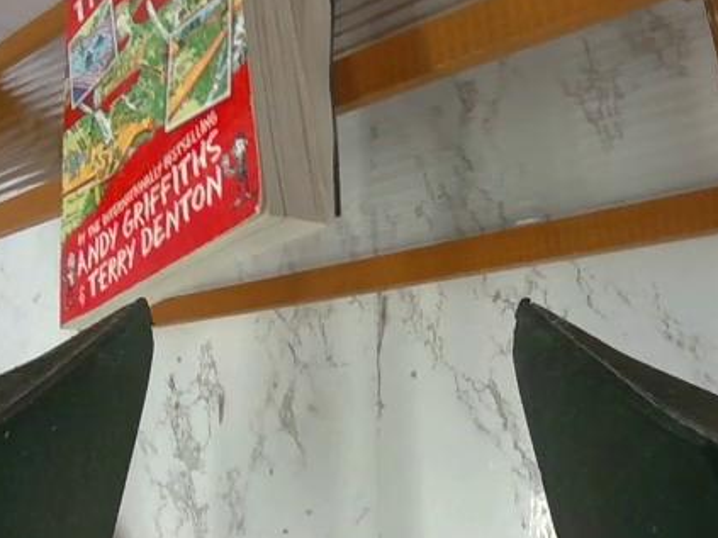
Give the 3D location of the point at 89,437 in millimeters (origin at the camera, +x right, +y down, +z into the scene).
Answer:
(-46, 29, 114)

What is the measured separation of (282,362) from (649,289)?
0.24 metres

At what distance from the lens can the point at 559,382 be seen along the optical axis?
0.12 metres

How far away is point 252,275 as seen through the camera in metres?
0.48

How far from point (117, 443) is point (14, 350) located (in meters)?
0.61

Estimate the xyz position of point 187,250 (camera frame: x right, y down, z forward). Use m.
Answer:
(-0.053, -0.006, 0.204)

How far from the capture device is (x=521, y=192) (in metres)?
0.37

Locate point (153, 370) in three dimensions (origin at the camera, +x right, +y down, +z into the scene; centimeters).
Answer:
(-16.4, 8.1, 53.0)

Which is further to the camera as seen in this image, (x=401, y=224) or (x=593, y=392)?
(x=401, y=224)

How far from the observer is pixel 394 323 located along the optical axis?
1.343 ft

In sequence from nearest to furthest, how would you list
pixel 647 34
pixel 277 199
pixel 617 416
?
1. pixel 617 416
2. pixel 277 199
3. pixel 647 34

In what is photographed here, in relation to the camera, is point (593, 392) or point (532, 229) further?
point (532, 229)

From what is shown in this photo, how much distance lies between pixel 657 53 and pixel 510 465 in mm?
229

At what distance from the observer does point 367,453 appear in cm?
40.4

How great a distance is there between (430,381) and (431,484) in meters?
0.06

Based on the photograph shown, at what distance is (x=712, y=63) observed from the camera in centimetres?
32.8

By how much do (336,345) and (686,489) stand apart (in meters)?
0.36

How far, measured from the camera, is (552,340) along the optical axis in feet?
0.41

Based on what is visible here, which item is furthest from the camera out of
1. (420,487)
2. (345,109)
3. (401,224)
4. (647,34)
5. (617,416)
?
(401,224)

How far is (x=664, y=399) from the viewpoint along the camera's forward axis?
9.4 centimetres

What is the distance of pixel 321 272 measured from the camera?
421 mm

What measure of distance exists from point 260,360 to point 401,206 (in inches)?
5.85

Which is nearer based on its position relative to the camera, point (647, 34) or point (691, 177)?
point (691, 177)
